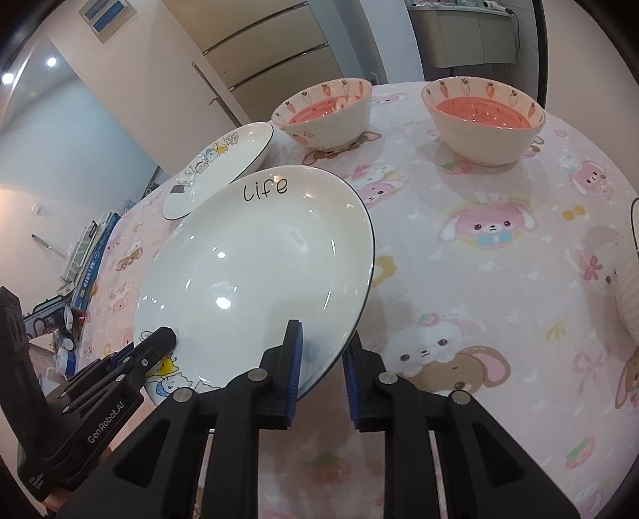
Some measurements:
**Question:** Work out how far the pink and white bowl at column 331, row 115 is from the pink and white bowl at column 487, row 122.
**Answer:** 0.172 metres

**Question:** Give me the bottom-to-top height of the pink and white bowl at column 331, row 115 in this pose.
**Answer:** 0.059 metres

